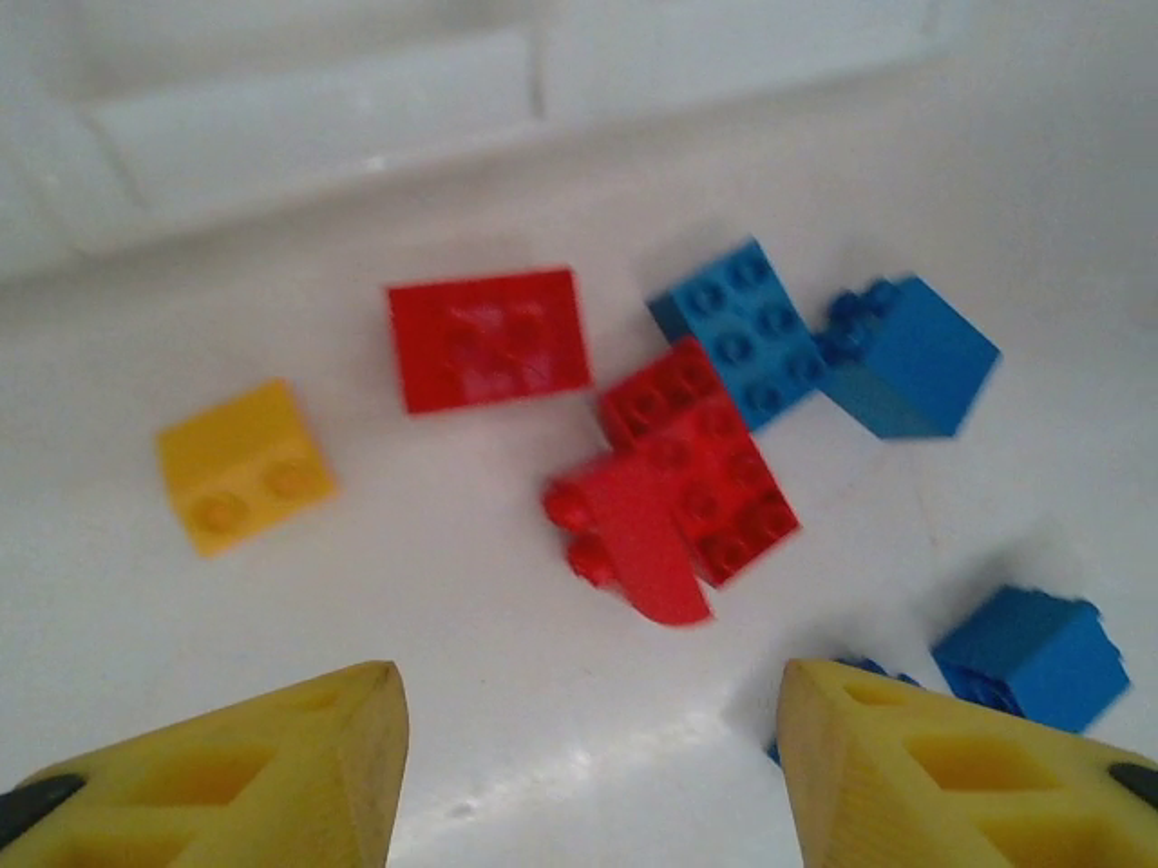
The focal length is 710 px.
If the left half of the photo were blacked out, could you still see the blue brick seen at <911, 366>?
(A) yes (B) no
(A) yes

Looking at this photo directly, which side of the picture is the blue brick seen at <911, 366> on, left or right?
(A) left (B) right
(B) right

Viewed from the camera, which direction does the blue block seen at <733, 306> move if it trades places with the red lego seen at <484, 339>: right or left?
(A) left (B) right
(A) left

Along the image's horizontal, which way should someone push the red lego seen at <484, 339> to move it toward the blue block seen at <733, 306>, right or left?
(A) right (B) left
(A) right

